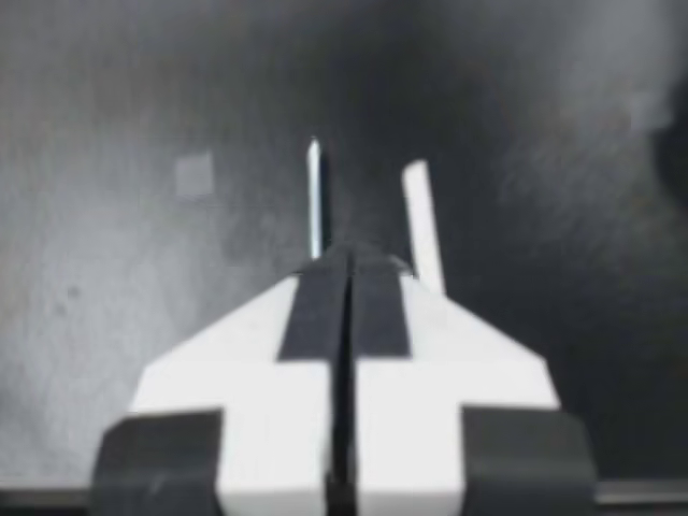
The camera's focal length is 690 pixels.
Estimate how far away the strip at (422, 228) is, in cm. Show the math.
Physical size ≈ 1.3 cm
Endpoints: (408, 231), (436, 227)
Size in pixels = √((436 - 408)² + (231 - 227)²) = 28 px
Depth = focal length · physical size / size in pixels = 690 · 1.3 / 28 = 32.0 cm
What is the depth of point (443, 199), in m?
0.318
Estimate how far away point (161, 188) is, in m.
0.339
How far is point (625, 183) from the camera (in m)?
0.309
